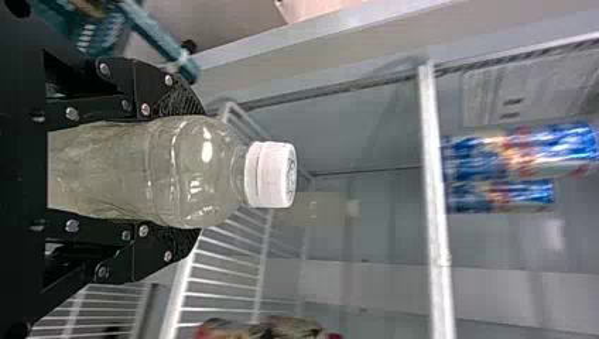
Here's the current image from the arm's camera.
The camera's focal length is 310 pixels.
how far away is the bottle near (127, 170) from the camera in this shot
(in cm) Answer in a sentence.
The bottle near (127, 170) lies at roughly 13.0 cm from the camera.
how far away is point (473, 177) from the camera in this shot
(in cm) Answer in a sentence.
Point (473, 177) lies at roughly 31.5 cm from the camera.
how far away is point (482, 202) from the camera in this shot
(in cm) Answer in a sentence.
Point (482, 202) lies at roughly 41.9 cm from the camera.
